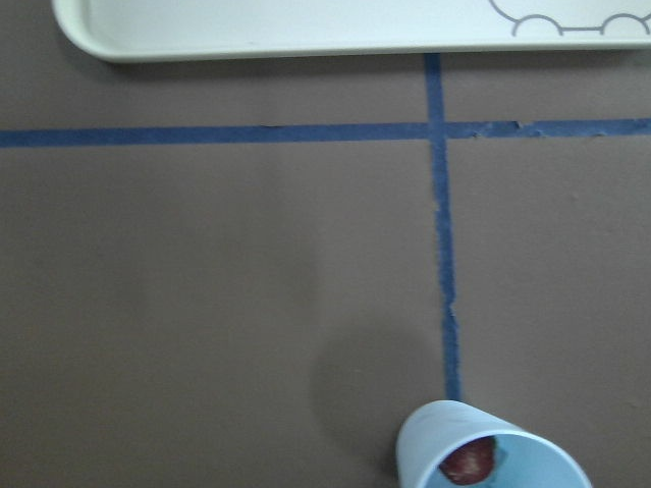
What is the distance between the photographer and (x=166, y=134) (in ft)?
0.89

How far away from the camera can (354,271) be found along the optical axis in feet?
0.89

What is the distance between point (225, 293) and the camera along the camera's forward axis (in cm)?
26.8

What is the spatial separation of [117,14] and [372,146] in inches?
6.45

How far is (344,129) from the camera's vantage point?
27.5 centimetres

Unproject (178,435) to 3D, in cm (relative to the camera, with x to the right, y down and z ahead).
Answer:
(-8.2, 10.7, 26.4)

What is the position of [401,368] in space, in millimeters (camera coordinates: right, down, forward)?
(44, 71, 270)

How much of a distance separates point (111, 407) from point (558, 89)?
316 millimetres

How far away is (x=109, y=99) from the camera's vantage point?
271 millimetres

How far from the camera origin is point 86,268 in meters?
0.27

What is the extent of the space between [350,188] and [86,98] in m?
0.16

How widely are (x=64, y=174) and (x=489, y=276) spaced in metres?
0.25

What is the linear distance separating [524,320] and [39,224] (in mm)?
281

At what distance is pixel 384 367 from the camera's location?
269mm

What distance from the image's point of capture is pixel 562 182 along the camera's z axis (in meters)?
0.28

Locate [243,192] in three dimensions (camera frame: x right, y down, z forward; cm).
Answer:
(-4.7, -3.0, 27.1)

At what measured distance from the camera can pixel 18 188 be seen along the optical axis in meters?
0.27

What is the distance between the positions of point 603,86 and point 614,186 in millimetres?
61
